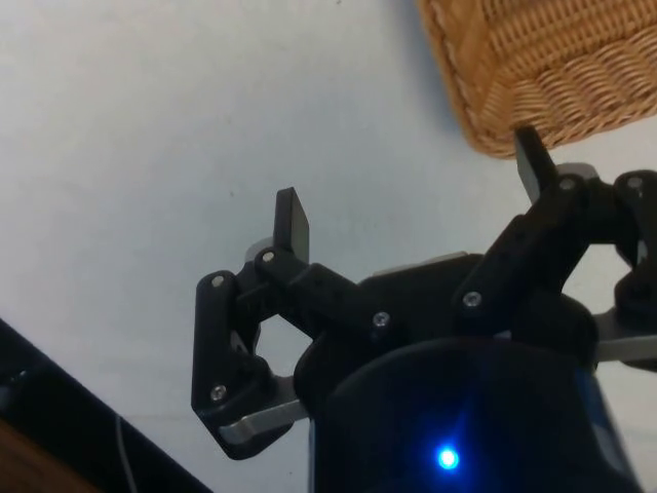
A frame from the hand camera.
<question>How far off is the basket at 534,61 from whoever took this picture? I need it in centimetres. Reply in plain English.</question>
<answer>Relative to the camera, the basket at 534,61 sits at a depth of 42.7 cm.</answer>
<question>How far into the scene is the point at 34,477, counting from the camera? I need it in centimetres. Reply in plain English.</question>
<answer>The distance between the lens and the point at 34,477 is 91.0 cm.</answer>
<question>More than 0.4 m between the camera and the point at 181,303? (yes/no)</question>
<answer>Yes.</answer>
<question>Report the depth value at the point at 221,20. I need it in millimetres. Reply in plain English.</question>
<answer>The z-distance from the camera to the point at 221,20 is 424 mm.</answer>
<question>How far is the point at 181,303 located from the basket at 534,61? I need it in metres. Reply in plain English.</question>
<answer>From the point at 181,303 to the basket at 534,61 it is 0.383 m.</answer>
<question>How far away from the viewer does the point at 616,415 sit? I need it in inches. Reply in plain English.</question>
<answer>Measured from the camera, the point at 616,415 is 28.3 in away.</answer>
